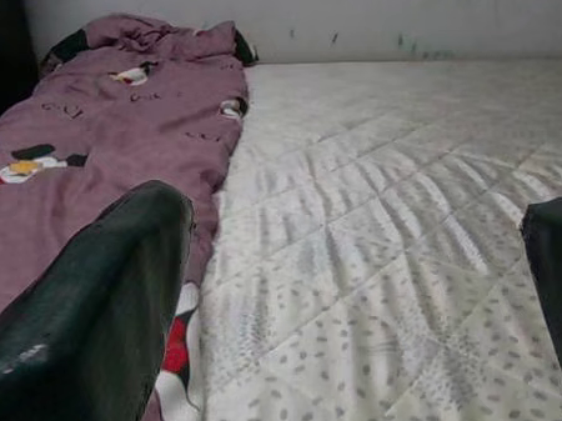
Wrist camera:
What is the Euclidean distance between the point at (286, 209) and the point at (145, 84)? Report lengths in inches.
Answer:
23 in
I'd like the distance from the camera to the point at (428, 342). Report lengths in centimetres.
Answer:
38 cm
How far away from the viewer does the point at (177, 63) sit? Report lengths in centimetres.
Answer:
119 cm
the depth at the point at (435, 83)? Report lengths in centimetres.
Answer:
114 cm
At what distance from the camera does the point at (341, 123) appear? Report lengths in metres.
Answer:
0.88 m
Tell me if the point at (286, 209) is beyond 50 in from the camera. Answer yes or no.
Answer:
no
